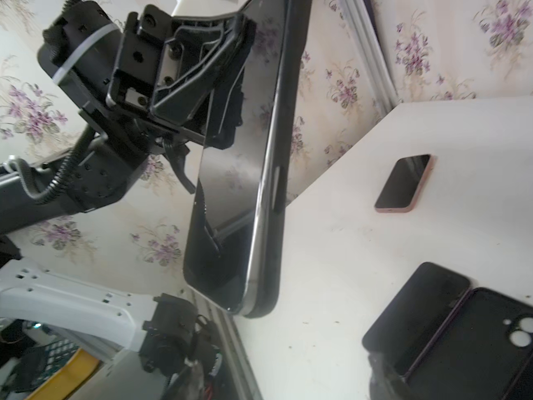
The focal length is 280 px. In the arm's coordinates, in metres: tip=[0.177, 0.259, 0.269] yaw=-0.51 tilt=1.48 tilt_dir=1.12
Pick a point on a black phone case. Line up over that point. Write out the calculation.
Black phone case: pixel (461, 378)
Going straight down, the gripper lands: below the picture
Offset right in the picture ~ 0.056 m
Offset up in the picture ~ 0.106 m
Picture right, in the arm's axes = (cos(yaw), sin(yaw)) = (cos(-0.51), sin(-0.51)) = (0.873, -0.488)
Picture up, in the arm's axes = (-sin(yaw), cos(yaw)) = (0.488, 0.873)
Move = offset right * picture right + offset up * picture up = 0.056 * (0.873, -0.488) + 0.106 * (0.488, 0.873) = (0.101, 0.065) m
Goal = tip + move = (0.177, 0.259) + (0.101, 0.065) = (0.278, 0.324) m
Distance to move = sqrt(0.101**2 + 0.065**2) = 0.120 m
Lined up to begin with (within 0.02 m)? 0.120 >= 0.02, so no
